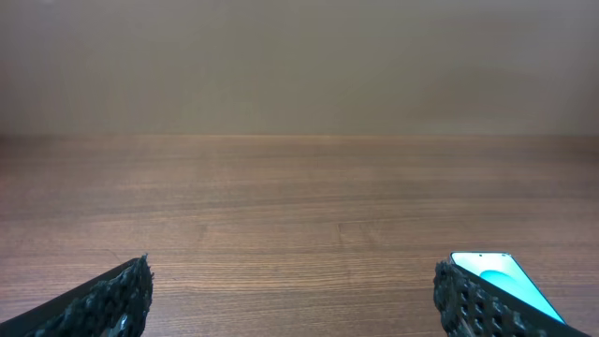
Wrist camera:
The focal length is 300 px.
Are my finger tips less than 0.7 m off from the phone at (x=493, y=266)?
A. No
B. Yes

B

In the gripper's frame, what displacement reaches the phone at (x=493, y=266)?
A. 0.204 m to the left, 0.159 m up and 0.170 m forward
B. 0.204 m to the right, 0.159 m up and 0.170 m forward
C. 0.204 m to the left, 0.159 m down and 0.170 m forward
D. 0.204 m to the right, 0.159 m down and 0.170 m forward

D

